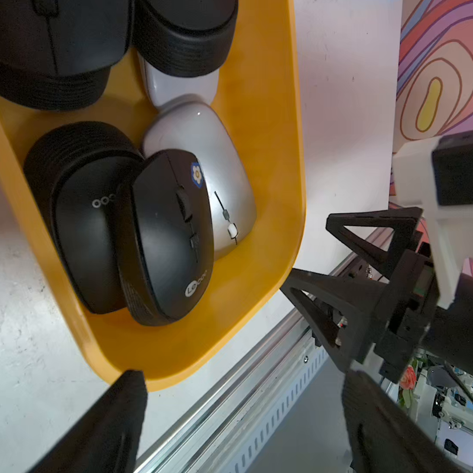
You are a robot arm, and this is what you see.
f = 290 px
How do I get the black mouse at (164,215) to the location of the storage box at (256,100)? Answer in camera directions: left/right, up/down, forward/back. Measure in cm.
Right by 4.6 centimeters / up by 7.7 centimeters / forward by 6.9 centimeters.
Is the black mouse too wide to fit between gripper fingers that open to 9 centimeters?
No.
